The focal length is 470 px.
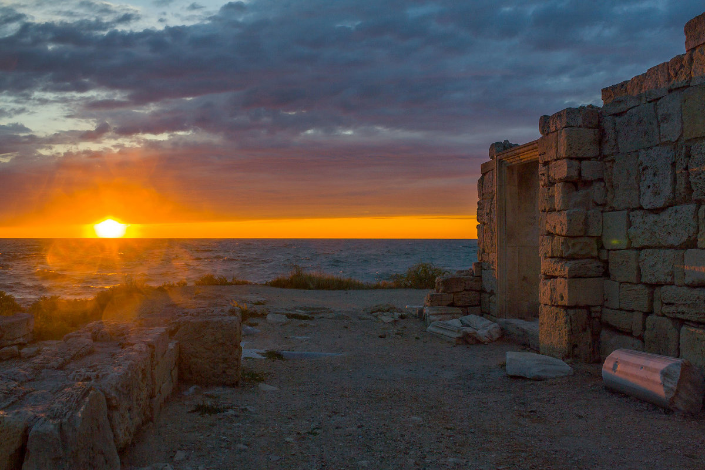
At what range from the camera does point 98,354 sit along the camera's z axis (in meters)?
4.25

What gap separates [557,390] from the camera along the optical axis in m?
5.48

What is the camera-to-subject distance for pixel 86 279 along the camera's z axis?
2403cm

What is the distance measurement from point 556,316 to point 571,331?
296 mm

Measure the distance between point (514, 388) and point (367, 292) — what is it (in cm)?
1074

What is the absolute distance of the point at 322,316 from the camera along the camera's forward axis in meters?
11.0

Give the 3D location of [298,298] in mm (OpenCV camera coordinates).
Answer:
(-1694, 1969, 14594)

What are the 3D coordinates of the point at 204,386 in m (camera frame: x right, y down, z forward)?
(-1.65, 1.69, 5.21)

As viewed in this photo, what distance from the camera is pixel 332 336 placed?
907cm

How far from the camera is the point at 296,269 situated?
18609 mm

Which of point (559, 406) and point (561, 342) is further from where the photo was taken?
point (561, 342)

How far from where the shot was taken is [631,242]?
6105mm

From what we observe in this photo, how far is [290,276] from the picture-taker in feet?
59.9

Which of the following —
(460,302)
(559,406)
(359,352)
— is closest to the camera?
(559,406)

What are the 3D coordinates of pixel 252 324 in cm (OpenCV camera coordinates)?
(-212, 191, 996)

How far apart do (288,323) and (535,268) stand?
5.29 m

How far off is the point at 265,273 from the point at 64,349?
84.1ft

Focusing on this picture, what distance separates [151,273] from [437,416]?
28.0 metres

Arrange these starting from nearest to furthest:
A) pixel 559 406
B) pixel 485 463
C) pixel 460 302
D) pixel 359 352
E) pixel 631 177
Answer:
pixel 485 463
pixel 559 406
pixel 631 177
pixel 359 352
pixel 460 302

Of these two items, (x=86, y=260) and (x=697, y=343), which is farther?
(x=86, y=260)

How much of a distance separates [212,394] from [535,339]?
5376 mm

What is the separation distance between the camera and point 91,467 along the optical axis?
2795 millimetres

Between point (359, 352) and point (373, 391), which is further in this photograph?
point (359, 352)
